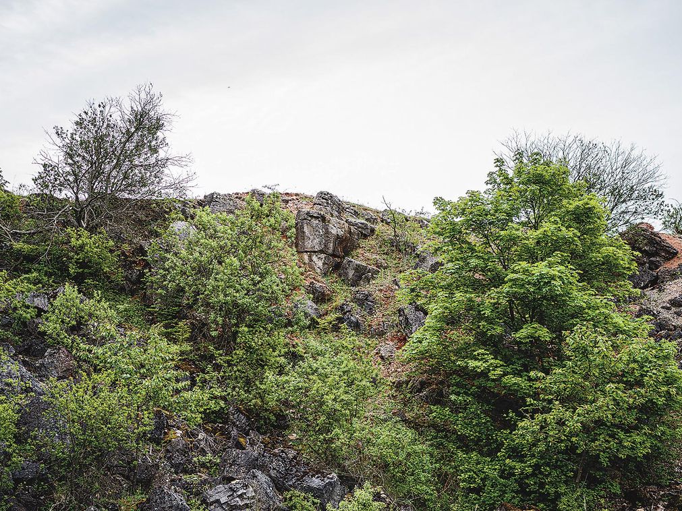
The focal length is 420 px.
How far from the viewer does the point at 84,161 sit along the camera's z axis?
18.2 metres

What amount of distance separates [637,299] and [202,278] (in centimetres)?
1969

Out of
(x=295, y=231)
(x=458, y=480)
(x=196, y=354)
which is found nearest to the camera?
(x=458, y=480)

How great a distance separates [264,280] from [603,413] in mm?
9967

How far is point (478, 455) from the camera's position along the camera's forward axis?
11.9 meters

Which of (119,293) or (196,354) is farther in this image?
(119,293)

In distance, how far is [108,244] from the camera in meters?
16.7

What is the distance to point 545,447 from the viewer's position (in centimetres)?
1042

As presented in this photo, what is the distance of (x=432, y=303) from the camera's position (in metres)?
14.3

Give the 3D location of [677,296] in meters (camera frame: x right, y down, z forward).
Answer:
(15.21, 1.88, 18.99)

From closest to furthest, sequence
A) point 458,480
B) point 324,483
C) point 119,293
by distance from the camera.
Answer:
point 324,483
point 458,480
point 119,293

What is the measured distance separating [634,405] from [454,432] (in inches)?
201

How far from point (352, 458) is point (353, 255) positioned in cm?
1349

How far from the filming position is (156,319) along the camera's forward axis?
51.0ft

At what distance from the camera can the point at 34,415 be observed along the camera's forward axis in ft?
29.9

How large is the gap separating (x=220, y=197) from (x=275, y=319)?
38.5 ft

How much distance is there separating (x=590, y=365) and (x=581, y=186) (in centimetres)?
777

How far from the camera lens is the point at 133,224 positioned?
64.9 feet

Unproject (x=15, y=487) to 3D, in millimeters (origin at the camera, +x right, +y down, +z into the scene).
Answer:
(-6276, 4479, 8294)

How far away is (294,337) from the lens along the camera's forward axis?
16.7 metres

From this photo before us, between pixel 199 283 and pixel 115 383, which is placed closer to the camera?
pixel 115 383

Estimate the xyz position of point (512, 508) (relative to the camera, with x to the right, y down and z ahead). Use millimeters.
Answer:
(4441, 6560, 10940)

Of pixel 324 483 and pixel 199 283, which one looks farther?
pixel 199 283
